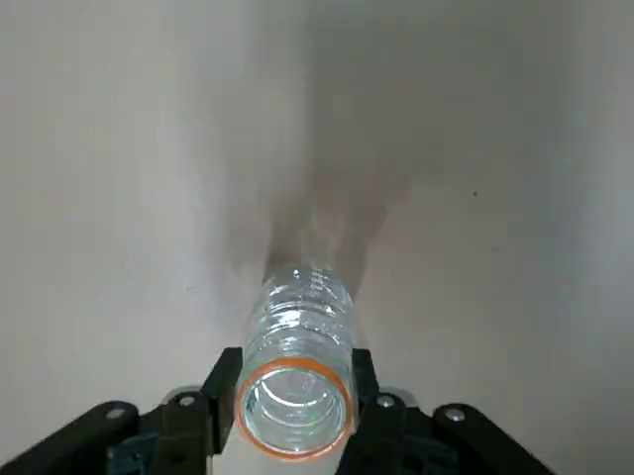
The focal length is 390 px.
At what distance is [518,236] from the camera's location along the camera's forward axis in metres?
0.218

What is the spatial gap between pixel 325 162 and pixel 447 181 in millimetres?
68

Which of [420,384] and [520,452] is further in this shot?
[420,384]

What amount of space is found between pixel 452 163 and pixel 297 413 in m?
0.149

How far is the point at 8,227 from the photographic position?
0.220 m

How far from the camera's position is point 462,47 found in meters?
0.196

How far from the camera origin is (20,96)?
203 millimetres

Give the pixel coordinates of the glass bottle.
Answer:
[302,306]

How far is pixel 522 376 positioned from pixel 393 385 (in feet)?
0.265

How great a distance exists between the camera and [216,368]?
13.1 cm

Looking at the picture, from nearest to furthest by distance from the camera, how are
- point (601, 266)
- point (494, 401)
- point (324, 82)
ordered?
point (324, 82) < point (601, 266) < point (494, 401)

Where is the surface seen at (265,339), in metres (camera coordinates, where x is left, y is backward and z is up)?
(0.021, -0.154, -0.039)

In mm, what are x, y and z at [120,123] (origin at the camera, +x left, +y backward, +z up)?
(107, -206, 65)

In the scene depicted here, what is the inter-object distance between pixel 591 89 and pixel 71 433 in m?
0.263

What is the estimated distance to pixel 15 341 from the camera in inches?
9.33

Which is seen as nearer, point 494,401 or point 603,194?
point 603,194

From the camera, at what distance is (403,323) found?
0.758 ft

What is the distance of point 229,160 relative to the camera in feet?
0.689
